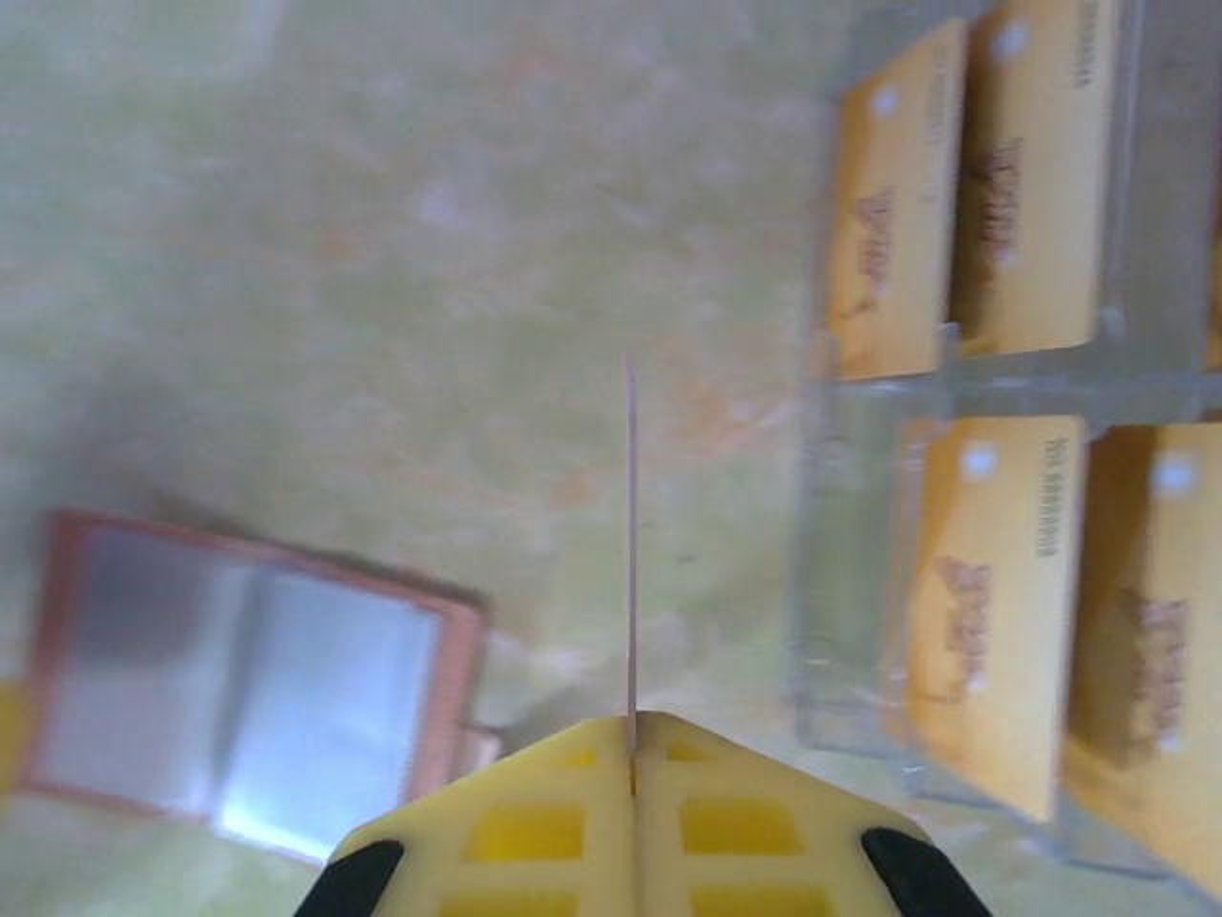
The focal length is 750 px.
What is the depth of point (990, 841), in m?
0.22
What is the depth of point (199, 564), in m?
0.27
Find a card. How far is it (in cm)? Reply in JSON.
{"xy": [898, 161], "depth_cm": 19.9}
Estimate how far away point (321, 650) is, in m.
0.26
